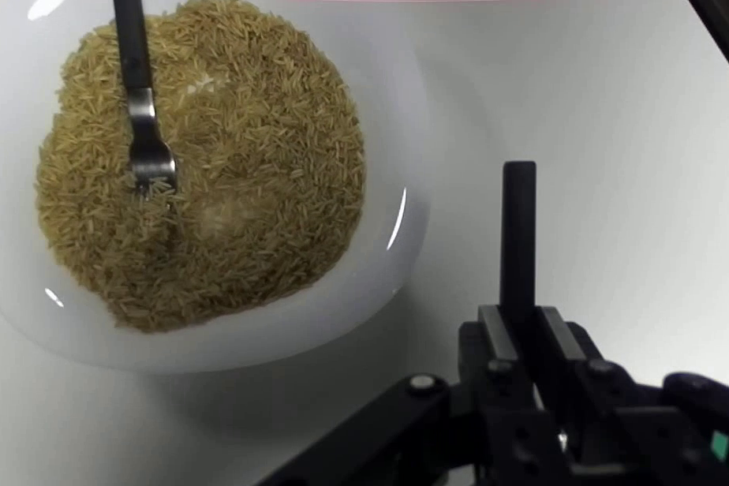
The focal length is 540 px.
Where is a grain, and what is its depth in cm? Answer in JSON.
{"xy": [190, 255], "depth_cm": 26.6}
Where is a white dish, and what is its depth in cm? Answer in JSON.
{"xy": [29, 34], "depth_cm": 26.0}
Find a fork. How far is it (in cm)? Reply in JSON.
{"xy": [151, 158], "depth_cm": 26.8}
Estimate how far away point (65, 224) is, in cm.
25.3
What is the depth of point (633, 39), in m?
0.316
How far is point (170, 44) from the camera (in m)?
0.280
